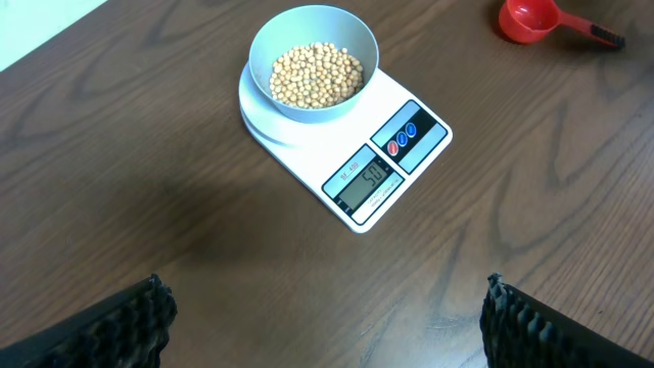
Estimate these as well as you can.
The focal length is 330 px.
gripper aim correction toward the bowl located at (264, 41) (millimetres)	left: 63 and up: 56
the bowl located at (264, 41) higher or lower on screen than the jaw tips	higher
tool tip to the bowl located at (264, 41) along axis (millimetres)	281
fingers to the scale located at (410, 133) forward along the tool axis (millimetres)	267
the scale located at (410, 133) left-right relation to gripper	right
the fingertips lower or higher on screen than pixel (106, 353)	higher
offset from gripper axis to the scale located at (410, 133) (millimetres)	right: 86 and down: 33
